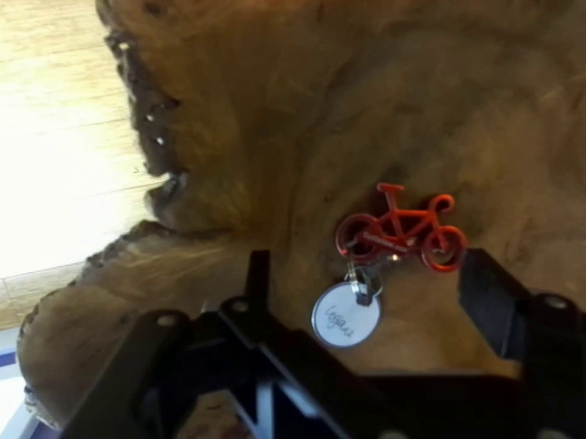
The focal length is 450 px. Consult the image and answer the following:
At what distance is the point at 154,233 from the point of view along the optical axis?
5.41 inches

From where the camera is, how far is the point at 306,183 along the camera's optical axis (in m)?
0.181

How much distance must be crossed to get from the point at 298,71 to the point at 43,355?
12.8 centimetres

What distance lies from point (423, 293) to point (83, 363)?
139 mm

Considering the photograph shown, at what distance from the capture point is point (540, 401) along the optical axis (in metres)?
0.078

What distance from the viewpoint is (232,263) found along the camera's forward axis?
6.44 inches

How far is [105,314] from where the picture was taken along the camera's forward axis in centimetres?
15.0

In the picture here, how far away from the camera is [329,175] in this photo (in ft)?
0.597

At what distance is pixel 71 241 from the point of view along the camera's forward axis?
97.8 cm

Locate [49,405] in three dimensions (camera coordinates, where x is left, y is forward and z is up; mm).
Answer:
(80, 145, -61)

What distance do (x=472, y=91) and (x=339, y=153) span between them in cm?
5.9

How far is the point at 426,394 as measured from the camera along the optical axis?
0.090 meters

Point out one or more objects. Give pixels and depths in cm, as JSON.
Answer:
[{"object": "wooden tray", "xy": [408, 121], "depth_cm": 18.2}, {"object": "red bicycle charm", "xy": [396, 221], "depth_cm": 18.4}, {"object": "keys", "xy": [389, 244], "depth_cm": 18.5}]

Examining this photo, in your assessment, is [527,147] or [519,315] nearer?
[519,315]

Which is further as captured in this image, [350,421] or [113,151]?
[113,151]

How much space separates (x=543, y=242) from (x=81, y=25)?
910 millimetres

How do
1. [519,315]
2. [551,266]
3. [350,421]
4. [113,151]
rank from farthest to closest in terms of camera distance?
1. [113,151]
2. [551,266]
3. [519,315]
4. [350,421]

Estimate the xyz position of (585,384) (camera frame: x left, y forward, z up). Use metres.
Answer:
(-0.055, 0.085, -0.031)
